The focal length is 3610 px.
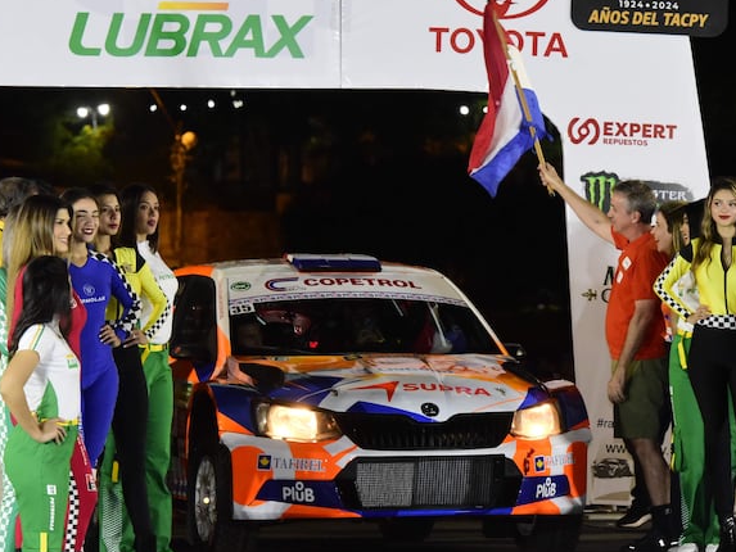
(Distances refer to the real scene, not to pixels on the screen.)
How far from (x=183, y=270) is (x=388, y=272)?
1987 mm

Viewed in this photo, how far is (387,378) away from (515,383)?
80 cm

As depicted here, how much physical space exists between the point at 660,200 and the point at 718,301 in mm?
5411

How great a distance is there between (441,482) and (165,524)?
144cm

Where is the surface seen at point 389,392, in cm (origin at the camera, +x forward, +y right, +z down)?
(1893, 11, 61)

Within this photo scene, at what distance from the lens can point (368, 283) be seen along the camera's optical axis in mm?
21627

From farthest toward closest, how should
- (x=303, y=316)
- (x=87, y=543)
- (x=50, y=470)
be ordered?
(x=303, y=316)
(x=87, y=543)
(x=50, y=470)

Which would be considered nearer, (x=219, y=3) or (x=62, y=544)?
(x=62, y=544)

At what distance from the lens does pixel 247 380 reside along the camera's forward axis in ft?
63.6

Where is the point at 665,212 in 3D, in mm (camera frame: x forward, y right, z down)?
(21540, 1781, -380)

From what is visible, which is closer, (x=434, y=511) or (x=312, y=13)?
(x=434, y=511)

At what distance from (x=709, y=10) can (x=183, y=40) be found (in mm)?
3741

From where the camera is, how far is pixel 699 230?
19930 mm

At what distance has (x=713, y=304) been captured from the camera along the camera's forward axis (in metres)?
19.1

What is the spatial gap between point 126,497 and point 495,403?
85.1 inches

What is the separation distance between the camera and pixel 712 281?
19072mm

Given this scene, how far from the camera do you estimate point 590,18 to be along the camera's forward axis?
2443 cm

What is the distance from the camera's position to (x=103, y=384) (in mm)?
16911

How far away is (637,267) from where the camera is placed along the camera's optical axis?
21059mm

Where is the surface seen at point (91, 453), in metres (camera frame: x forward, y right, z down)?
(17.04, -1.30, 0.84)

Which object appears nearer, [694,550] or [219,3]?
[694,550]

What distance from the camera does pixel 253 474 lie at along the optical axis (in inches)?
731

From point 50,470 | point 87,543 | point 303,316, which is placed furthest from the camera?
point 303,316
